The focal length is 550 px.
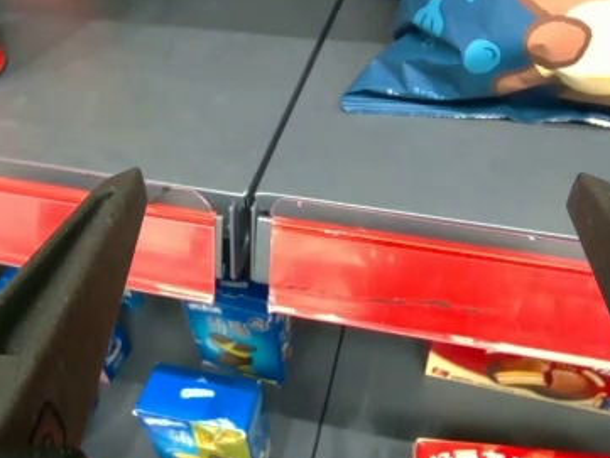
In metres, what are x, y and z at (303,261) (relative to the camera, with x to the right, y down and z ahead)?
(-0.001, 0.012, 0.213)

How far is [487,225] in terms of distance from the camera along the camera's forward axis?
7.68 inches

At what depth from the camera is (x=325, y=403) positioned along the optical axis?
0.566m

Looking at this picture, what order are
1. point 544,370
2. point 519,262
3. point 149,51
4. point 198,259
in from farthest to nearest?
point 544,370
point 149,51
point 198,259
point 519,262

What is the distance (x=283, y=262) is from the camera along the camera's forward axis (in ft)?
0.705

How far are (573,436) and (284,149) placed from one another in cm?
45.4

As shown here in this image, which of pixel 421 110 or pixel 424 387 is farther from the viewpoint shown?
pixel 424 387

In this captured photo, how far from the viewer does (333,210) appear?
0.208m

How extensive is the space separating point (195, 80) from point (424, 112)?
11.5 centimetres

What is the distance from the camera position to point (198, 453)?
0.486 m

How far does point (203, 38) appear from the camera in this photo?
0.996 feet

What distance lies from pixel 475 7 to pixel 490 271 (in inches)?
3.91

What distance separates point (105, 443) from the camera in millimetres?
537

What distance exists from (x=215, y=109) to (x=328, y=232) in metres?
0.092

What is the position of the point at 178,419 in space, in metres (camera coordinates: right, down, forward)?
(-0.103, 0.154, 0.456)

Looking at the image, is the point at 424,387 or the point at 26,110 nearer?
the point at 26,110

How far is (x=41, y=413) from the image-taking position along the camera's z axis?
0.243 feet

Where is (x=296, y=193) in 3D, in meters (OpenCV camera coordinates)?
(-0.003, -0.014, 0.213)

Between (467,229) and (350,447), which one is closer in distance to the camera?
(467,229)

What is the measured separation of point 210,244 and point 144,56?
130 mm

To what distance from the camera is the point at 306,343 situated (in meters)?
0.608

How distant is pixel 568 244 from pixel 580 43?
2.89 inches

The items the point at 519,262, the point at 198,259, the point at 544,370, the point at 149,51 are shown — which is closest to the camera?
the point at 519,262
